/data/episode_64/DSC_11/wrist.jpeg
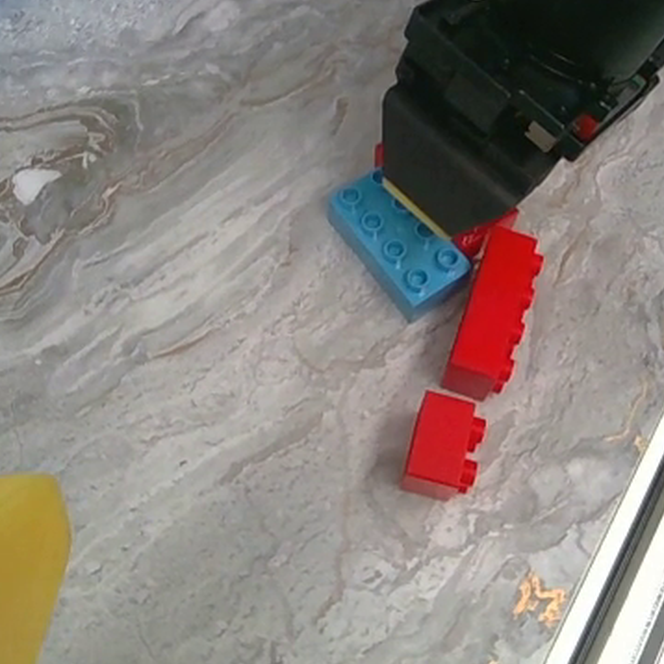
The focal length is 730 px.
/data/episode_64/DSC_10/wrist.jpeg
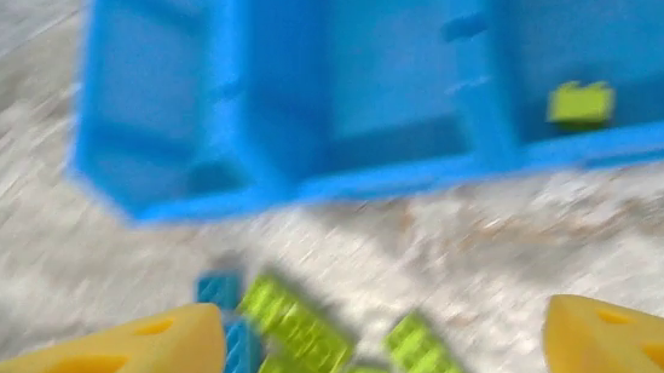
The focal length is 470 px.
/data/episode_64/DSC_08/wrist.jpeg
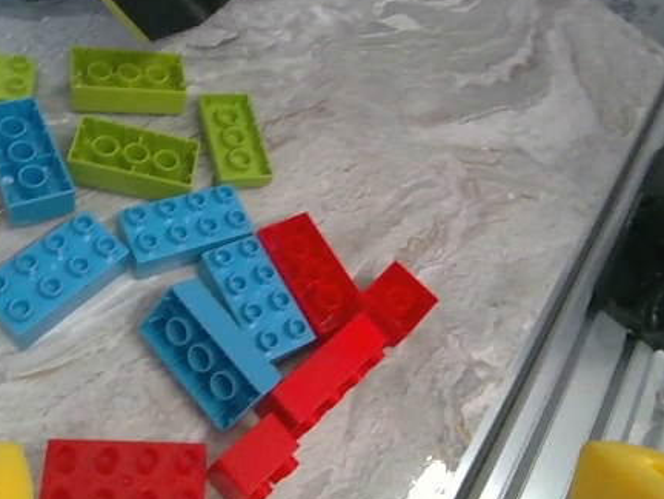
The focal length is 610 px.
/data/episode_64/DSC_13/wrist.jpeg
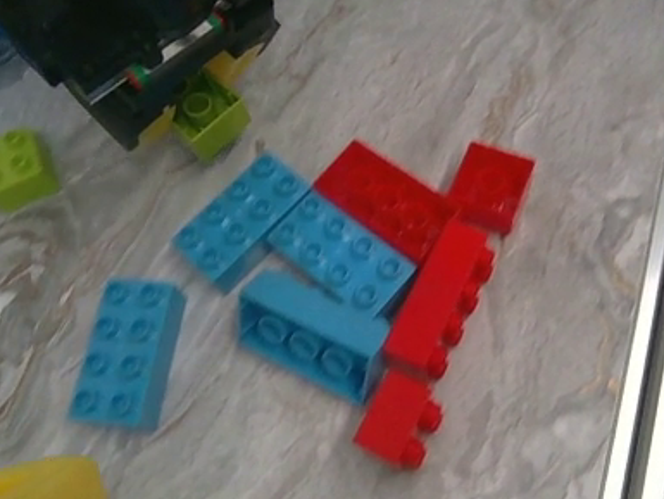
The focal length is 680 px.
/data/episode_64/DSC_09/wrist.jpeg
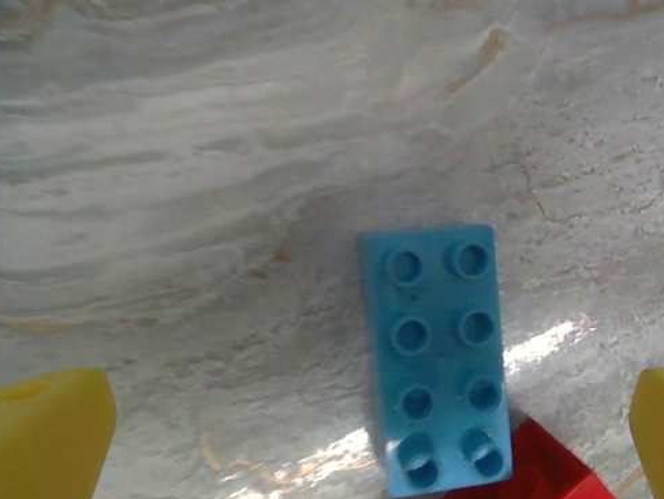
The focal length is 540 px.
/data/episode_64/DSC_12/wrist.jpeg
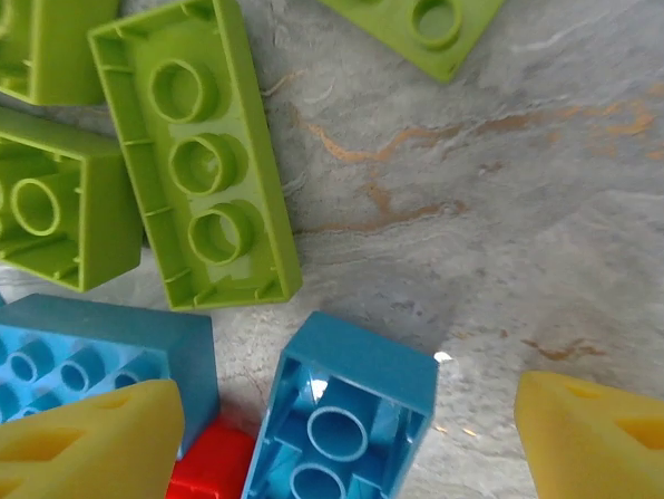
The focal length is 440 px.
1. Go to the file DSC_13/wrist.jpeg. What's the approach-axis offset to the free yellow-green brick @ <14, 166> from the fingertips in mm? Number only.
244
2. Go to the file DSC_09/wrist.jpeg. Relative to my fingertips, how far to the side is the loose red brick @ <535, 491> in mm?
40 right
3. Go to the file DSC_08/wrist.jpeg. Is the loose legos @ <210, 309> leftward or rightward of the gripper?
left
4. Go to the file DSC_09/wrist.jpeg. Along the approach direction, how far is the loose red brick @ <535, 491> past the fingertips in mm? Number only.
18
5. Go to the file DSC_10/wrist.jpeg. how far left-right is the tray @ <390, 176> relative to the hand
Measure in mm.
7 right
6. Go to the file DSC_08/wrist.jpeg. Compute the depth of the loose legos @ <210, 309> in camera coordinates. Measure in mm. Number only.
274
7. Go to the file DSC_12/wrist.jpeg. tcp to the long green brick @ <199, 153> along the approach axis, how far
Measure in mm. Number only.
27
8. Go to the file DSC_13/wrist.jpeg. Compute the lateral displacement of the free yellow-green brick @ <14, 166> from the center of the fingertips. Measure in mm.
201 left
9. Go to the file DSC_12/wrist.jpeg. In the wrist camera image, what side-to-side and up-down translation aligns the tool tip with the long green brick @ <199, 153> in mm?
34 left, then 46 up
